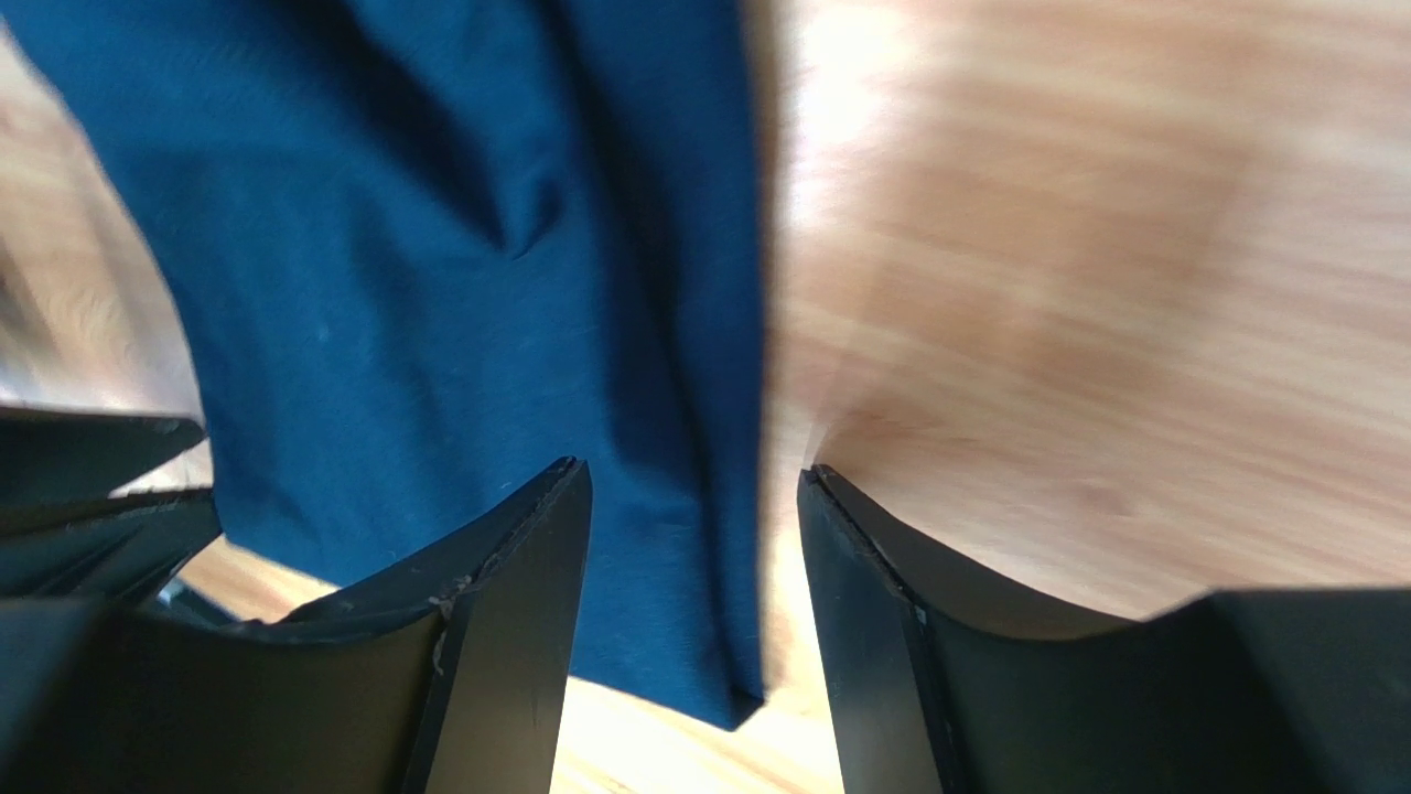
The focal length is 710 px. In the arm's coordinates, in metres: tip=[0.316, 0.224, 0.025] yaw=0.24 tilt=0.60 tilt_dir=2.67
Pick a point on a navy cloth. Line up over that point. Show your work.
Navy cloth: at (433, 180)
Going straight down, the gripper lands at: (718, 448)
Error right in the image ≈ -0.063 m
Error up in the image ≈ 0.055 m
Image right, in the arm's axes = (cos(yaw), sin(yaw)) = (cos(0.24), sin(0.24)) = (0.971, 0.238)
Image up, in the arm's axes = (-sin(yaw), cos(yaw)) = (-0.238, 0.971)
Move = error right × image right + error up × image up = -0.063 × (0.971, 0.238) + 0.055 × (-0.238, 0.971) = (-0.074, 0.038) m
Target = tip + move = (0.316, 0.224) + (-0.074, 0.038) = (0.242, 0.262) m
Distance to move = √((-0.074)² + 0.038²) = 0.083 m
Already lined up (within 0.02 m)? 0.083 ≥ 0.02, so no
